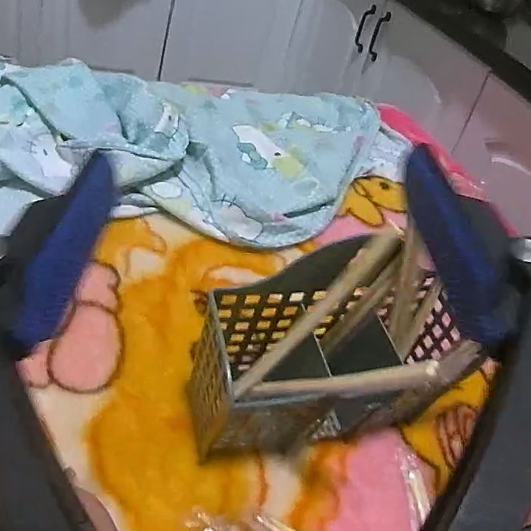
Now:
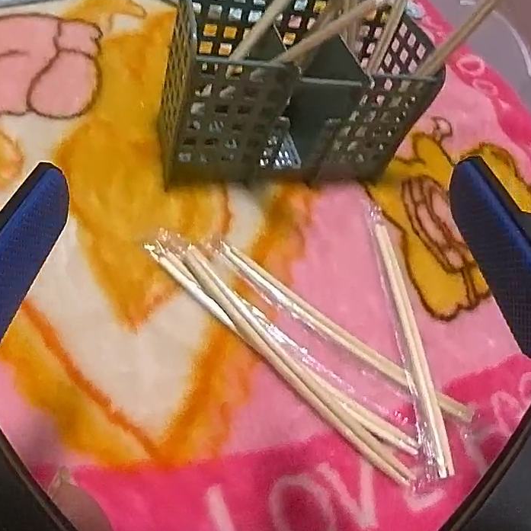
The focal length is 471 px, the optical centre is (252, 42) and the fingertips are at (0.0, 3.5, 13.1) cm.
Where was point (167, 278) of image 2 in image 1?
out of view
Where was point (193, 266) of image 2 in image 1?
out of view
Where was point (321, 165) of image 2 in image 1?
[358, 428]
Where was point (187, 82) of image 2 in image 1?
[221, 396]
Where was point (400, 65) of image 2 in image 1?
[433, 339]
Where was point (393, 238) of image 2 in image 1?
[426, 479]
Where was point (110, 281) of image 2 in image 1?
out of view
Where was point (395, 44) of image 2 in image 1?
[429, 318]
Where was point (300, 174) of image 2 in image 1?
[337, 436]
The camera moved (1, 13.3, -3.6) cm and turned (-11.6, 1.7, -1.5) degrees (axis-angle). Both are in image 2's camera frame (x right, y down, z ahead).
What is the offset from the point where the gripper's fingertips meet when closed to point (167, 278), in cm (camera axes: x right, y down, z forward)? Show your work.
Same point in image 1: out of view, so can't triangulate
Estimated depth ≈ 24.6 cm
Right of the camera ≈ -5.0 cm
Down from the camera ≈ 13.7 cm
From the fingertips = (right, down, depth) - fingertips = (-5.0, 13.7, 24.6) - (0.0, 3.5, 13.1) = (-5.0, 10.2, 11.5) cm
Would the fingertips close on that exact spot? no
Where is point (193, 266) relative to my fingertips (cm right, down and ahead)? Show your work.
Same point in image 1: out of view, so can't triangulate
Estimated depth ≈ 25.5 cm
Right of the camera ≈ -3.5 cm
Down from the camera ≈ 13.3 cm
From the fingertips = (right, down, depth) - fingertips = (-3.5, 13.3, 25.5) - (0.0, 3.5, 13.1) = (-3.5, 9.8, 12.4) cm
Would the fingertips close on that exact spot? no
